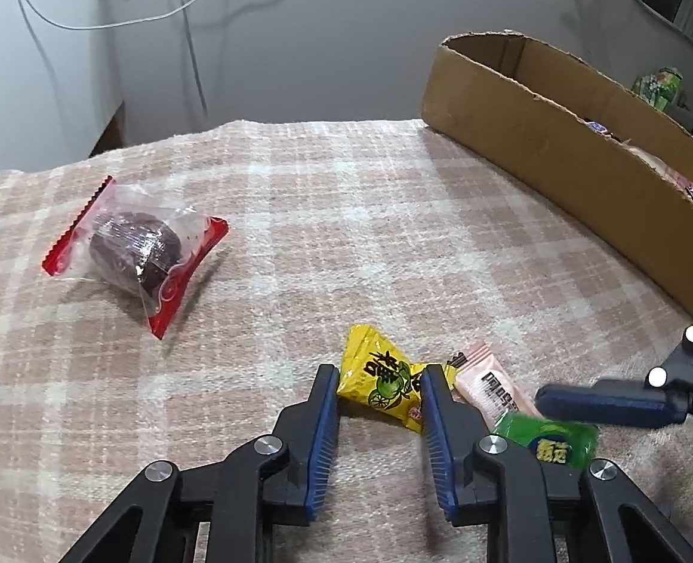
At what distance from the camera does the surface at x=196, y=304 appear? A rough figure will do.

6 in

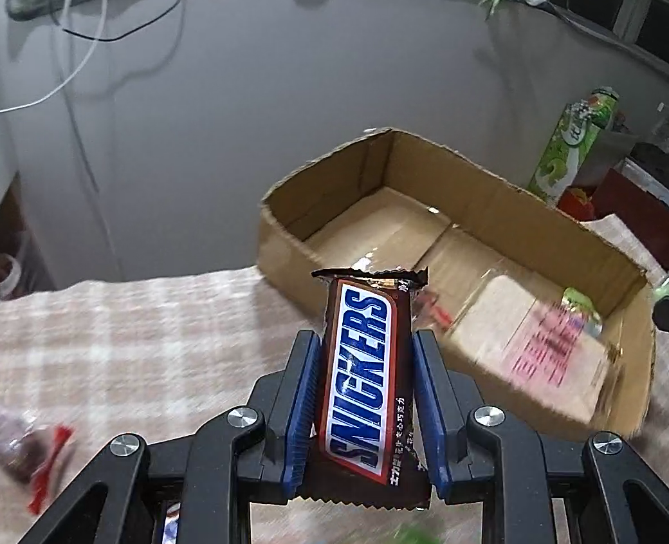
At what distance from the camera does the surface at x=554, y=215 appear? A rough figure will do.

11 in

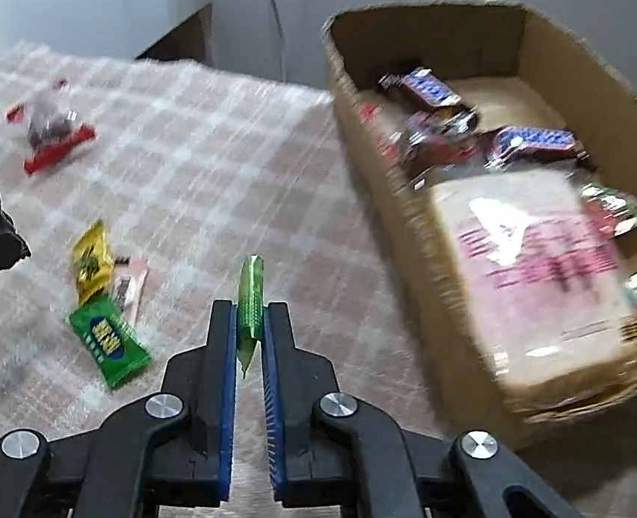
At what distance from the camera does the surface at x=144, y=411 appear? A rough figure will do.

3 in

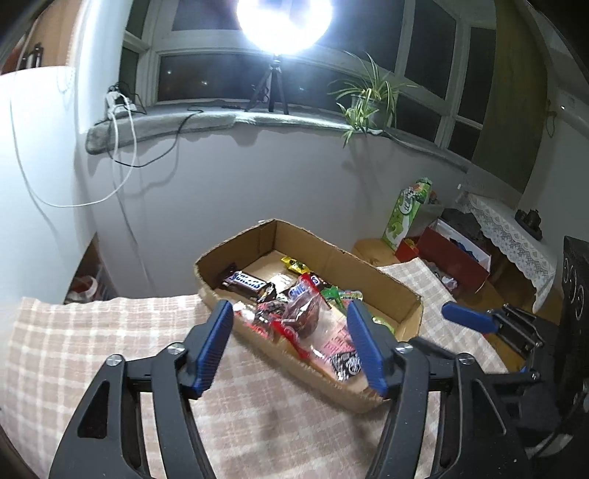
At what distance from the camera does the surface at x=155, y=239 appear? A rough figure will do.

24 in

